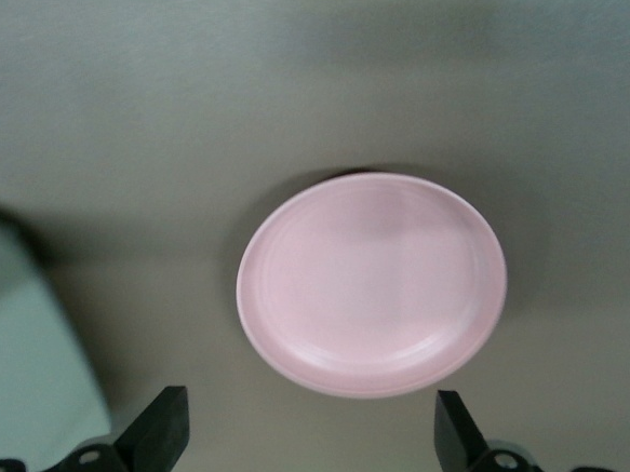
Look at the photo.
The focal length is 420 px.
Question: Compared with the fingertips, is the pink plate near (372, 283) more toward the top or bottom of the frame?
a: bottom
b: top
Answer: b

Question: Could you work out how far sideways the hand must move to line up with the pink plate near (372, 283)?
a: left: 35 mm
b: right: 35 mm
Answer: b

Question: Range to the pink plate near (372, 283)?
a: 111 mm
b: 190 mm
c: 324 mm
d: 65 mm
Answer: c

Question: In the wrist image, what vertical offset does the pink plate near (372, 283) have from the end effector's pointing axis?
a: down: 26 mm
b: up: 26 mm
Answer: b

